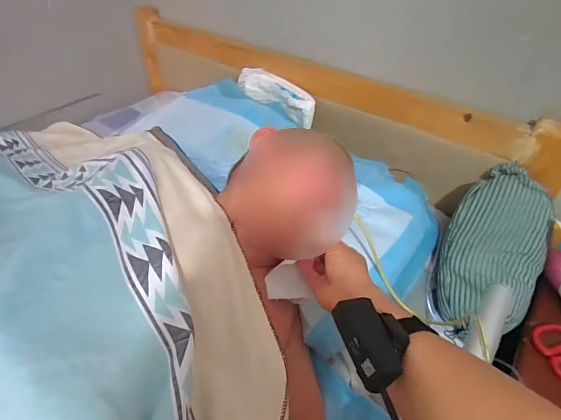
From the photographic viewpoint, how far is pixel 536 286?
0.582m

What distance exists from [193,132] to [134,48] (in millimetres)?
653

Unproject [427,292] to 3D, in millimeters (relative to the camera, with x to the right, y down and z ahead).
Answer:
(263, 148, 642)

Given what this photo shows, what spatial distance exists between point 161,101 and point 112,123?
6.00 inches

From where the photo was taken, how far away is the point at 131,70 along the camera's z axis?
1.201 m

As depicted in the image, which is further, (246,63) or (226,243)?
(246,63)

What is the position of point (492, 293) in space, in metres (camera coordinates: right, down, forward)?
(0.249, 0.099, 0.423)

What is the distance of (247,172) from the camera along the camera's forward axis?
51.8 centimetres

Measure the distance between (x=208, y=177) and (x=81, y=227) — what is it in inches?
13.08

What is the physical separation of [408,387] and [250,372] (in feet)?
0.502

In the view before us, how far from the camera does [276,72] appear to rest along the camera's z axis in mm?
854

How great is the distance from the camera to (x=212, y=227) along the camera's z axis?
1.457 feet

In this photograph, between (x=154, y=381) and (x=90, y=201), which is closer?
(x=154, y=381)

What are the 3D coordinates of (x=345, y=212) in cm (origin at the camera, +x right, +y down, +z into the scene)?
(9.4, 0.4, 51.8)

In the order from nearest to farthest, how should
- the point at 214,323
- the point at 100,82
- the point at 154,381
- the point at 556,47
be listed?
the point at 154,381 → the point at 214,323 → the point at 556,47 → the point at 100,82

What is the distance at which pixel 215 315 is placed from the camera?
0.392 meters

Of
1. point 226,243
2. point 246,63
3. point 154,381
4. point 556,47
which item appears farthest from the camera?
point 246,63

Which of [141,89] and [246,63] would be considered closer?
[246,63]

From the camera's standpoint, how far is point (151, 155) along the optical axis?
0.479 metres

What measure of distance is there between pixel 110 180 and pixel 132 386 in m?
0.231

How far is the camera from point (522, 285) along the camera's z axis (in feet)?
1.879

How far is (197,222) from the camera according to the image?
1.442 ft

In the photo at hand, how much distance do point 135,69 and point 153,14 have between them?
0.225 meters
